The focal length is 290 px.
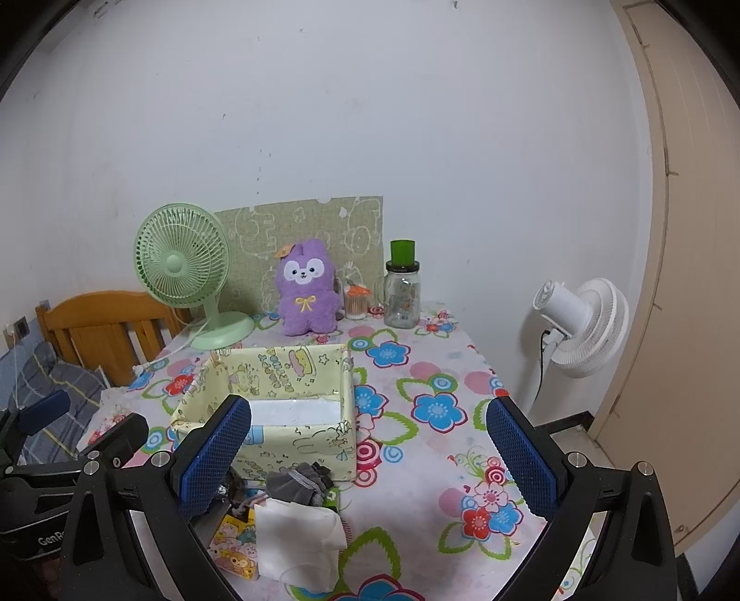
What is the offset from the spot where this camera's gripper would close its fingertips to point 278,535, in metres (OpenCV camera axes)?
(-0.074, 0.142, 0.044)

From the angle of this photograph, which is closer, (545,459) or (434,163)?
(545,459)

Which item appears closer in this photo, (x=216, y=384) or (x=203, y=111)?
(x=216, y=384)

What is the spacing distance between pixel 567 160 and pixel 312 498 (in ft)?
3.213

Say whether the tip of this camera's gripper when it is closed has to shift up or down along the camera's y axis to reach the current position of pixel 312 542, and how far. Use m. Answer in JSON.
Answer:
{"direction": "down", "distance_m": 0.140}

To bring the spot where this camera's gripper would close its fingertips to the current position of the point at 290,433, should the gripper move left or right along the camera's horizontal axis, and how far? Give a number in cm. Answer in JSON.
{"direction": "left", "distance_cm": 7.2}

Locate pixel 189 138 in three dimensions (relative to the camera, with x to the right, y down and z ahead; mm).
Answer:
(-461, -460, 521)

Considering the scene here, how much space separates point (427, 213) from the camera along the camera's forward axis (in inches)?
25.97

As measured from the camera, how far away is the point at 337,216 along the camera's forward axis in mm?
650

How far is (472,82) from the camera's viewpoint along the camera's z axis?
509 mm

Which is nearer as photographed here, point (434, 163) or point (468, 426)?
point (468, 426)

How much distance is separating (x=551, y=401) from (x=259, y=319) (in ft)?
3.786

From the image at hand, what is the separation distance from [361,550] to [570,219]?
938 millimetres

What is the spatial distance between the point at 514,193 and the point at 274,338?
71.3 centimetres

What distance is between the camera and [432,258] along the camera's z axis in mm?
707

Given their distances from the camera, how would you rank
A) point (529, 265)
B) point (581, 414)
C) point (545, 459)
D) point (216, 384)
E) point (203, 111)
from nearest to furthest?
point (545, 459) → point (216, 384) → point (203, 111) → point (529, 265) → point (581, 414)

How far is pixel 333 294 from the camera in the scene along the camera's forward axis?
62.2cm

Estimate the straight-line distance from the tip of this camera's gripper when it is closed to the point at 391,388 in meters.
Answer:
0.320

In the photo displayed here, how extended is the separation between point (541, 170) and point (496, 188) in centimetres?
17.2

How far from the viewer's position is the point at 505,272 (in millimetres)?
732

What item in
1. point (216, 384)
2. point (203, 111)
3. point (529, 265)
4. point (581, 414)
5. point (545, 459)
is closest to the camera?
point (545, 459)

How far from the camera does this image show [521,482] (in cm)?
7.1

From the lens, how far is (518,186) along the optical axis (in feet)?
2.080

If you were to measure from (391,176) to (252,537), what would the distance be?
710mm

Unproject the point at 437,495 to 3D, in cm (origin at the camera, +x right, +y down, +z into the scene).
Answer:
(7.5, 19.4, 25.9)

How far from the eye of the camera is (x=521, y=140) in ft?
1.899

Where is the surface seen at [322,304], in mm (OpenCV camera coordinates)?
(-96, -25, 602)
